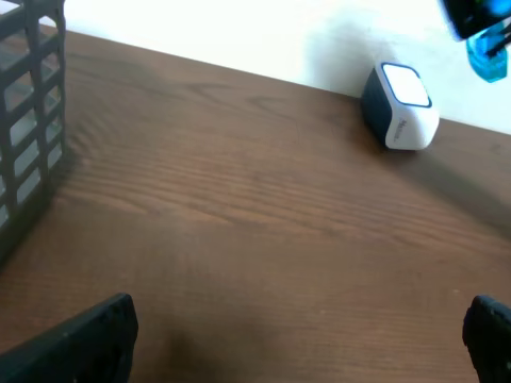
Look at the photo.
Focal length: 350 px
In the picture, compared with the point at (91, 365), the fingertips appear higher.
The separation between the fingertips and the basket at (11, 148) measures 18.9 cm.
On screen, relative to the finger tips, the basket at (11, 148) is higher.
